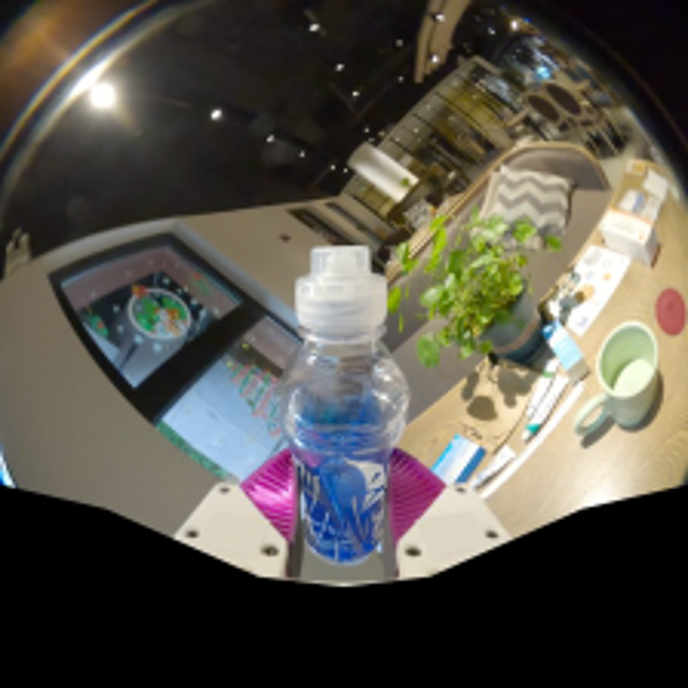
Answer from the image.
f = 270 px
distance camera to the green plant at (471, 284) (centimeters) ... 36.4
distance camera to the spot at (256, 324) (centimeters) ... 164.3
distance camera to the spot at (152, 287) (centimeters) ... 122.1
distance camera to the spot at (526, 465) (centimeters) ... 28.3
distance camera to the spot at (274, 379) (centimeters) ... 143.8
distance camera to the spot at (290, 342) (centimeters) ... 176.0
